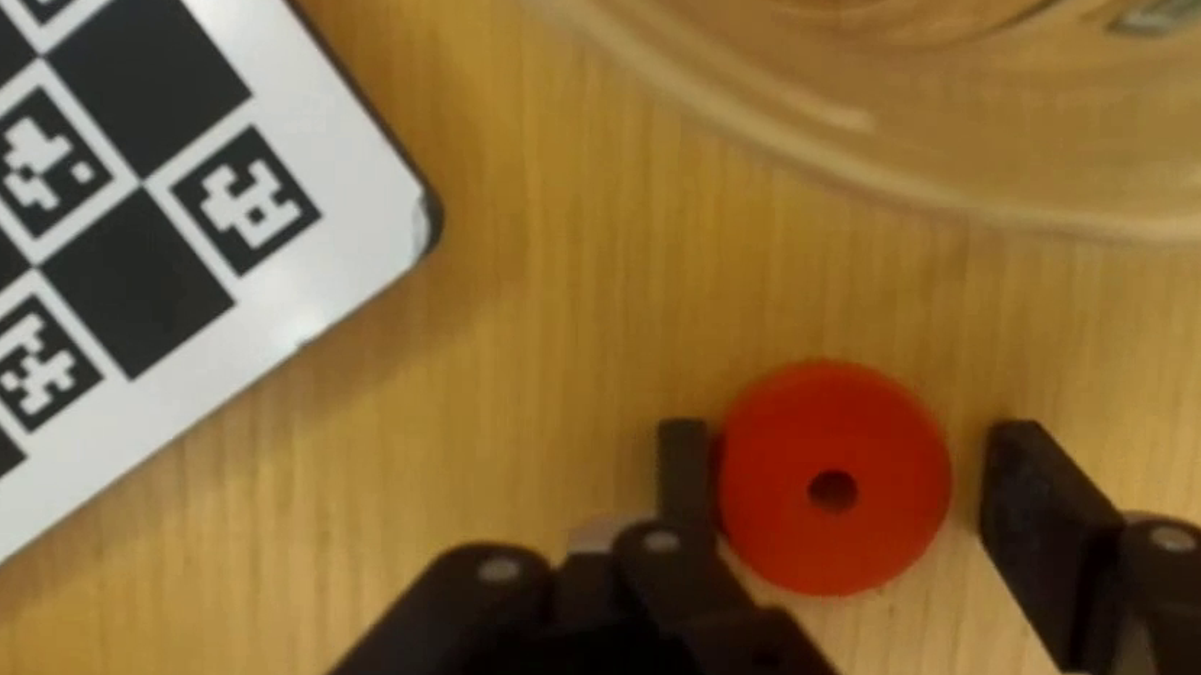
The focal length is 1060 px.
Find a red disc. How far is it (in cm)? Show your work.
Position in the image: (835, 428)
Edge pixels: (834, 359), (834, 596)
Span in pixels = 596 − 359 = 237 px
Physical span ≈ 3.7 cm
Distance = focal length × physical span / span in pixels = 1060 × 3.7 / 237 = 16.5 cm
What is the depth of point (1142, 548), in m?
0.123
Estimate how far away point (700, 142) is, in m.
0.159
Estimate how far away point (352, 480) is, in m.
0.169
